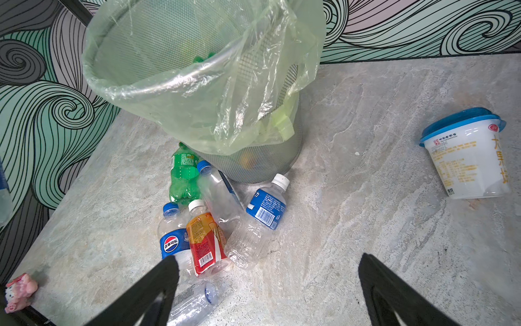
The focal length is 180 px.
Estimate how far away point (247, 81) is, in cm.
15.9
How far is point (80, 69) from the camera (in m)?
0.601
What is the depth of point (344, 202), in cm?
34.1
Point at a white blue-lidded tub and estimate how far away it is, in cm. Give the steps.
Pixel: (460, 140)
Endpoints: (461, 111), (467, 198)
Apparent size = √((467 - 461)² + (198 - 111)²) = 87 px
Physical size ≈ 12.0 cm
Depth = focal length · physical size / apparent size = 180 · 12.0 / 87 = 24.8 cm
